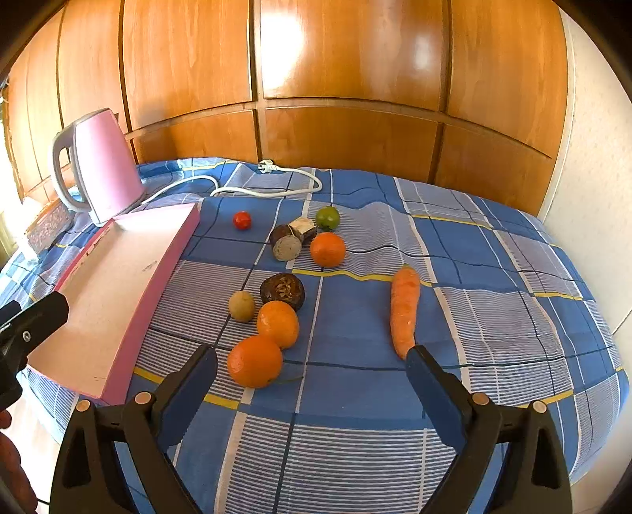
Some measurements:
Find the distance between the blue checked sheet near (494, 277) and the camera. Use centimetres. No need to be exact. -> 26 centimetres
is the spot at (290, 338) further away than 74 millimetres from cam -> yes
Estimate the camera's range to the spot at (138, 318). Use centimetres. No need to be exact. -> 18 centimetres
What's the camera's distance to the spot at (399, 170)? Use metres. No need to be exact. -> 0.48 metres
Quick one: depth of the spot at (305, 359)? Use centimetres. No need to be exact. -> 19 centimetres
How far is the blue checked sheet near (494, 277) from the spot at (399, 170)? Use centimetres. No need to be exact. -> 32 centimetres
